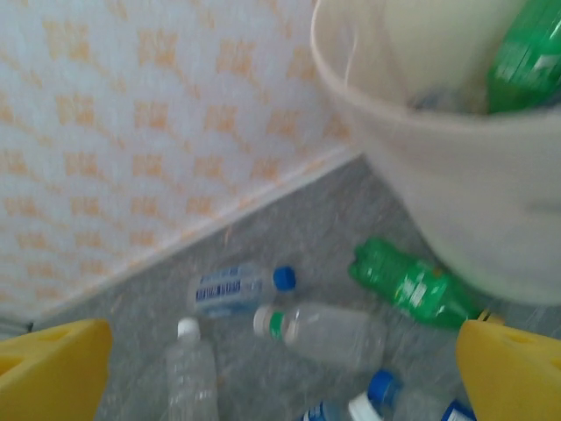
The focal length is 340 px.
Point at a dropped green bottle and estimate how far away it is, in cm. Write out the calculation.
Pixel: (419, 288)
Edge pixels: (412, 317), (437, 268)
Span in the image = sqrt((437 - 412)^2 + (317 - 268)^2) = 55 px
Real span: about 5.7 cm
Depth = focal length * real span / span in the image = 340 * 5.7 / 55 = 35.2 cm
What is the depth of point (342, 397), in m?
0.384
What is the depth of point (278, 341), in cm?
45.6
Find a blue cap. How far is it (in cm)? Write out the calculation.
Pixel: (283, 275)
Edge pixels: (284, 267), (284, 290)
Span in the image = 290 - 267 = 23 px
Real span: about 3.1 cm
Depth = focal length * real span / span in the image = 340 * 3.1 / 23 = 45.8 cm
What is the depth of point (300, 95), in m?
0.494
